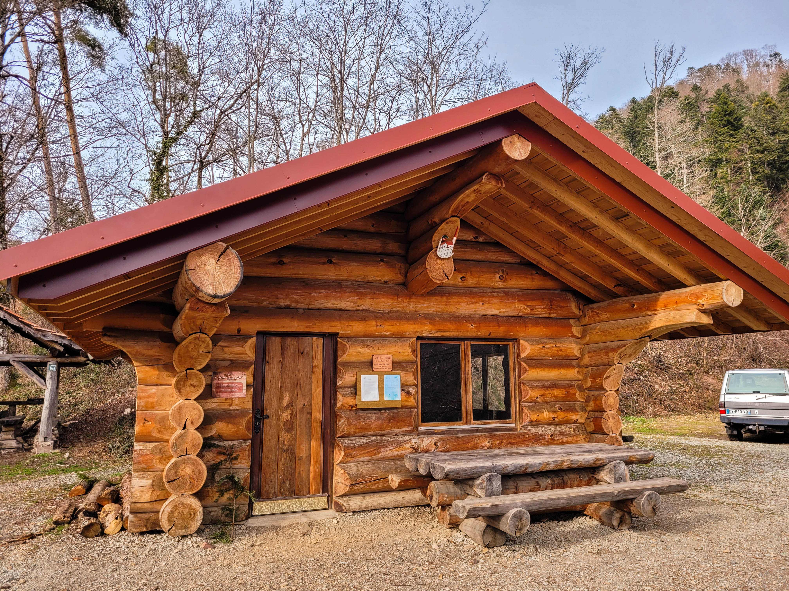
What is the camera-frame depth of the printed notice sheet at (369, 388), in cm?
628.5
